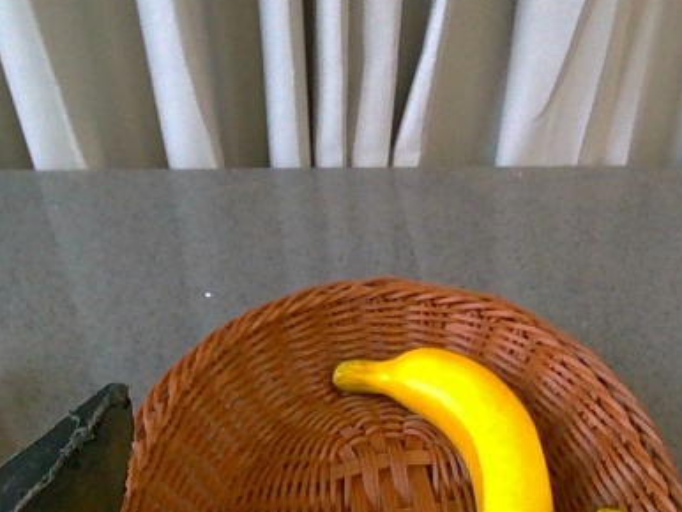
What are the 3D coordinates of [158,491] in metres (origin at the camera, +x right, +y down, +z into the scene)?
(-0.078, 0.100, 0.302)

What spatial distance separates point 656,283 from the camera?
1.613 ft

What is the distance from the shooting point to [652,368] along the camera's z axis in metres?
0.421

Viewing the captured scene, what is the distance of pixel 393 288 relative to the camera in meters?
0.388

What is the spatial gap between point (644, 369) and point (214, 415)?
0.840 feet

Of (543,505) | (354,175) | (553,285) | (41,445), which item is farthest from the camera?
(354,175)

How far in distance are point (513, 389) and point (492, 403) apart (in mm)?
37

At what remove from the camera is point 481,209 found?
0.585 meters

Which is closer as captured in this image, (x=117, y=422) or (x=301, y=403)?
(x=117, y=422)

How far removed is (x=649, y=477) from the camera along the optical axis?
0.286 meters

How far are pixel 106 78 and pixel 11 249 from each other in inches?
7.51

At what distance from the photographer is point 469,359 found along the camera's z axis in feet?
1.181

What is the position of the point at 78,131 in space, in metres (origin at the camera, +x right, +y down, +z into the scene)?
(-0.239, -0.114, 0.649)

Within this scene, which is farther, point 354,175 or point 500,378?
point 354,175

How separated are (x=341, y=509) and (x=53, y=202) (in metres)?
0.415

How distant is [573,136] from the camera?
2.029ft

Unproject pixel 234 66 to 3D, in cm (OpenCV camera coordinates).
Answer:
(-9.5, -17.0, 63.1)

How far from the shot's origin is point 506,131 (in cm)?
63.2

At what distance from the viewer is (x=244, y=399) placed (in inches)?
14.37

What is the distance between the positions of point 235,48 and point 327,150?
0.121 meters

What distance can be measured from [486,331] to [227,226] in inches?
10.71

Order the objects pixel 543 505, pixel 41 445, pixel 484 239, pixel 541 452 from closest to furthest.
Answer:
pixel 41 445, pixel 543 505, pixel 541 452, pixel 484 239

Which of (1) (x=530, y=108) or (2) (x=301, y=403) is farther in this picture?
(1) (x=530, y=108)
